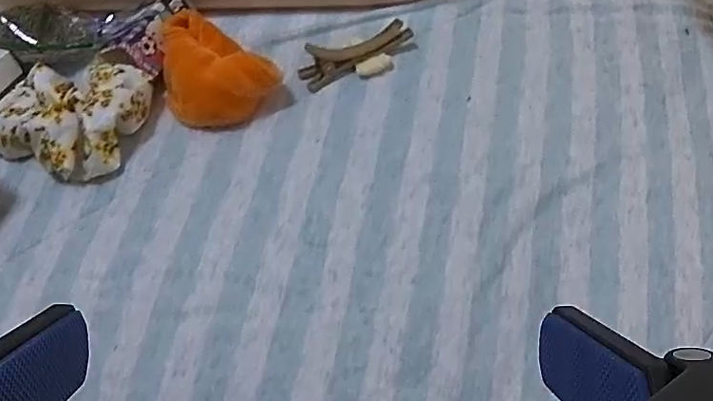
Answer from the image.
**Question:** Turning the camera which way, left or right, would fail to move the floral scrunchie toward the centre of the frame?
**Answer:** right

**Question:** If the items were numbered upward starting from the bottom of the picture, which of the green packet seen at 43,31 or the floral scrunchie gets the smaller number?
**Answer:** the floral scrunchie

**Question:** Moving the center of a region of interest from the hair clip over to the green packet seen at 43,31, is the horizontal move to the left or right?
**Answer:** left

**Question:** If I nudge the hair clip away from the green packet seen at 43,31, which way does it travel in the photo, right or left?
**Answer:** right

